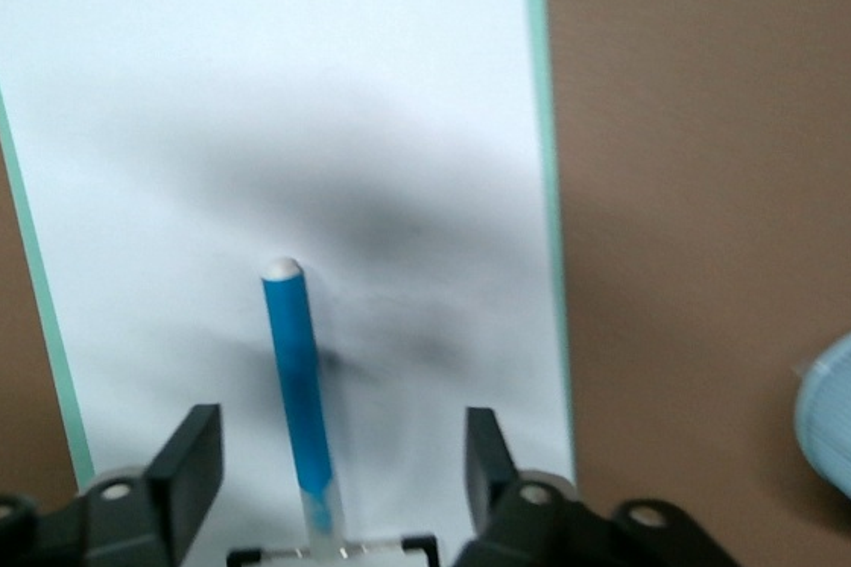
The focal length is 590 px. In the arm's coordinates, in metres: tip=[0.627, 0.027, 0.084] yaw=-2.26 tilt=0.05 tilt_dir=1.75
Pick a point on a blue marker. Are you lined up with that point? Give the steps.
Blue marker: pixel (297, 359)
Where the gripper would land: (365, 333)
Offset right in the picture ≈ -0.028 m
Offset up in the picture ≈ -0.007 m
Picture right, in the arm's axes = (cos(yaw), sin(yaw)) = (cos(-2.26), sin(-2.26)) = (-0.636, -0.772)
Picture up, in the arm's axes = (-sin(yaw), cos(yaw)) = (0.772, -0.636)
Move = offset right * picture right + offset up * picture up = -0.028 * (-0.636, -0.772) + (-0.007) * (0.772, -0.636) = (0.012, 0.026) m
New position = tip + move = (0.627, 0.027) + (0.012, 0.026) = (0.639, 0.053) m
Length of the move = sqrt(0.012^2 + 0.026^2) = 0.029 m
Lined up (within 0.02 m)? 0.029 >= 0.02, so no
